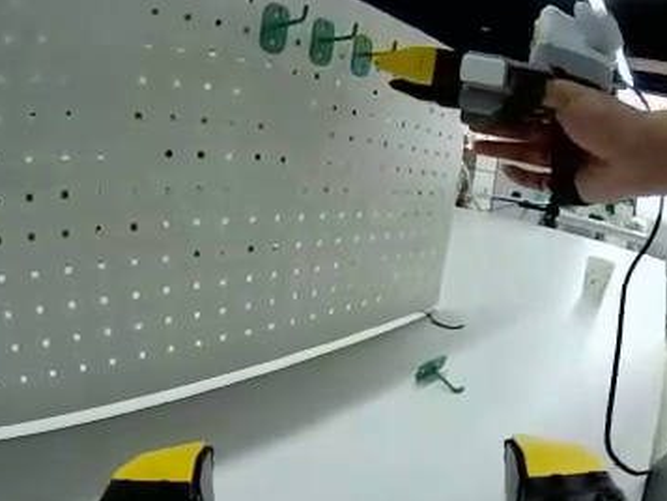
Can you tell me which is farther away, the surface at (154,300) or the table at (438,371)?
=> The table at (438,371)
